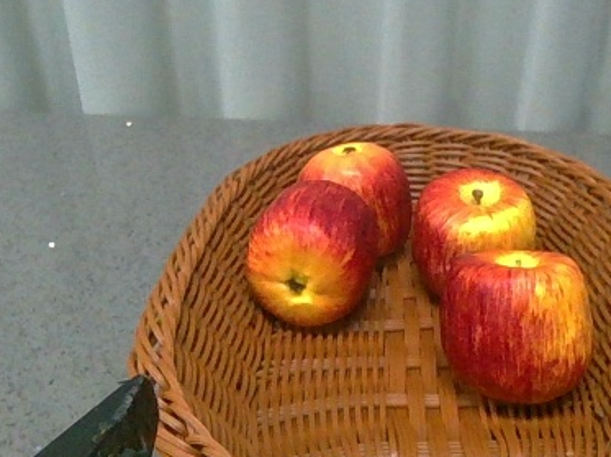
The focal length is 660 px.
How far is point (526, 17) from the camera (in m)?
0.625
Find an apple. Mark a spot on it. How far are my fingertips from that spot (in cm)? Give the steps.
Where the fingertips would meet: pixel (418, 386), depth ≈ 10.2 cm
Apple: pixel (516, 330), depth ≈ 26.3 cm
Forward = object depth - fingertip depth = 26.3 - 10.2 = 16.1 cm
Right of the fingertips ≈ 5.4 cm
Down from the fingertips ≈ 1.1 cm
Total distance = sqrt(forward^2 + right^2 + down^2) = sqrt(16.1^2 + 5.4^2 + 1.1^2) = 17.0 cm
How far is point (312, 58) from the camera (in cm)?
68.4
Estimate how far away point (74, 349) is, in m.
0.343
